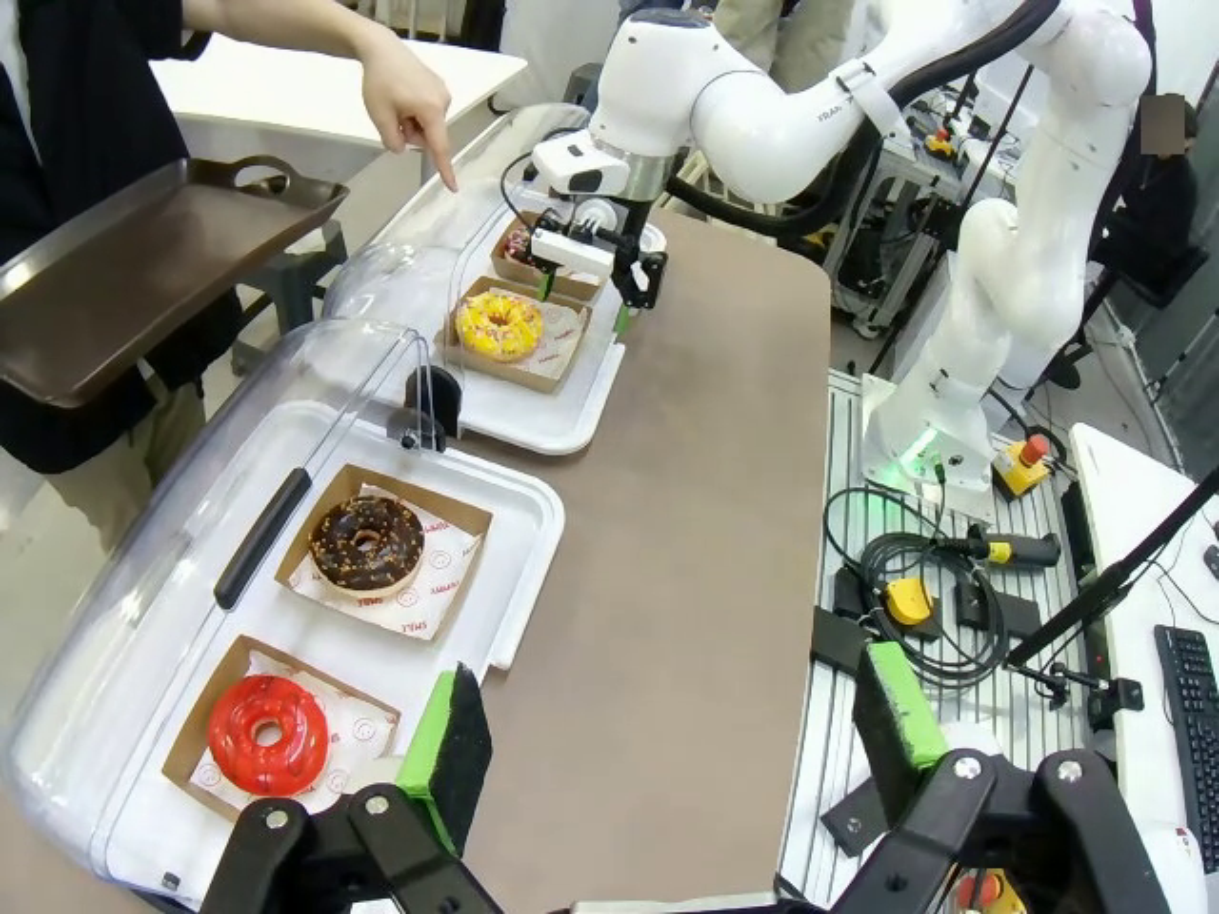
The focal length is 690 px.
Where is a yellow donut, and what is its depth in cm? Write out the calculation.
Pixel: (498, 324)
Endpoints: (456, 326), (541, 326)
Apparent size = 541 - 456 = 85 px
True size ≈ 9.5 cm
Distance = focal length · true size / apparent size = 690 · 9.5 / 85 = 77.1 cm
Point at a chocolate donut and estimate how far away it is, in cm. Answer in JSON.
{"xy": [366, 543], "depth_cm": 53.7}
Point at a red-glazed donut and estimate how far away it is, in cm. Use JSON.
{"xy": [280, 770], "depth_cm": 40.5}
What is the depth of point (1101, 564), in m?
0.837
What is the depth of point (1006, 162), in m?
1.895
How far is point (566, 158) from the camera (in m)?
0.574
